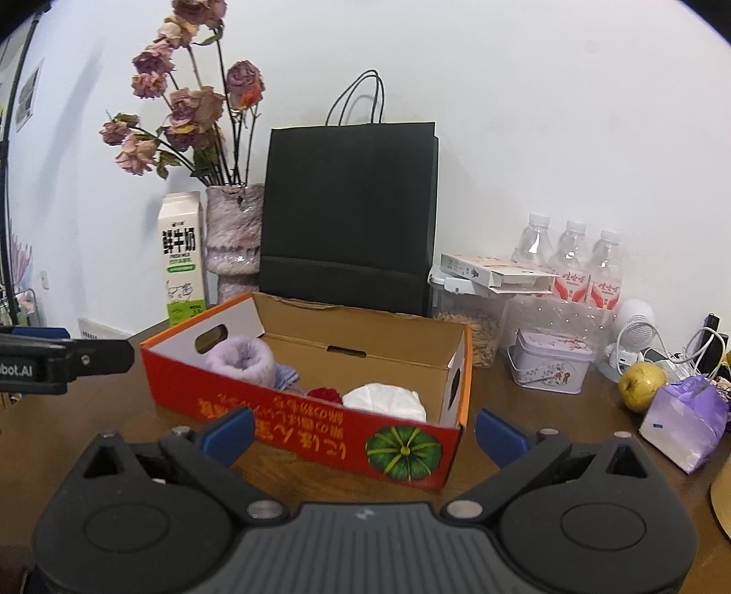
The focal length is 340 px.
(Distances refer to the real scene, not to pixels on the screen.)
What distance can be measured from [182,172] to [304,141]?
384 mm

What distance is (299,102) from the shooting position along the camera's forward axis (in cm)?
50.3

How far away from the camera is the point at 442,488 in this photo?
0.252 m

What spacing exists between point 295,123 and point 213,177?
178 mm

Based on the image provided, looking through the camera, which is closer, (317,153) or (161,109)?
(317,153)

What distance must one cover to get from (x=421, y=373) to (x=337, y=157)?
31.3 centimetres

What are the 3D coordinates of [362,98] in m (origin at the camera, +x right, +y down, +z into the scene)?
(-0.007, -0.388, 0.475)

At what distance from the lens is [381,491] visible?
25.3cm

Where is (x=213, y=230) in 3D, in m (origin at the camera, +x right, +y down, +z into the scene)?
(-0.248, -0.161, 0.493)

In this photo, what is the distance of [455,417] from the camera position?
258 mm

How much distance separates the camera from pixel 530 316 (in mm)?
468

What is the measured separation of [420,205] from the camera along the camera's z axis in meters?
0.401

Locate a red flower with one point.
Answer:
(324, 395)

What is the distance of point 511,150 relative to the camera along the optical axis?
1.445 feet

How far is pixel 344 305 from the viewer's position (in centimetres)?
47.9

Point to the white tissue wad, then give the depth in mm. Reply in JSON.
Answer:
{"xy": [386, 400], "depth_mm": 332}

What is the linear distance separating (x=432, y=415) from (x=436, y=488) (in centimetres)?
11.4

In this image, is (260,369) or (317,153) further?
(317,153)

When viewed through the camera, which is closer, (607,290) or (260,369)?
(260,369)
